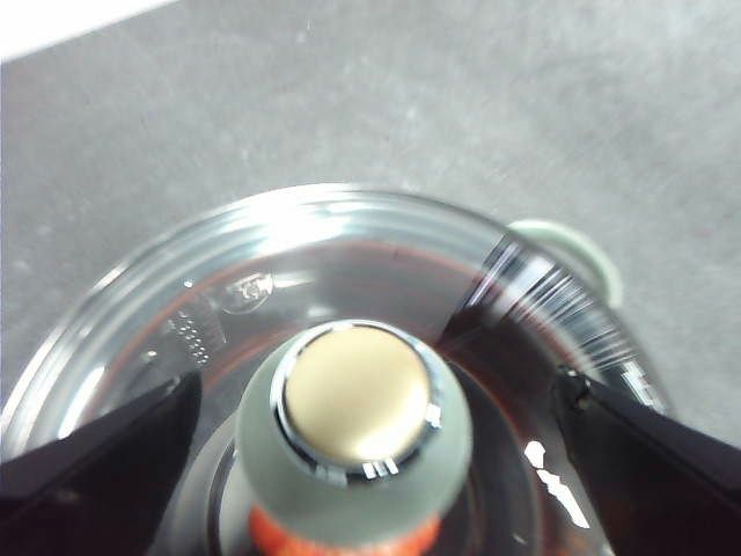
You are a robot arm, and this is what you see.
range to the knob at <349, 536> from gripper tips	4.5cm
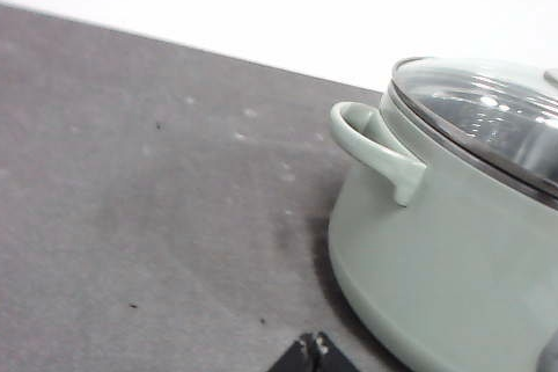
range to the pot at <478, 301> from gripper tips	14.4cm
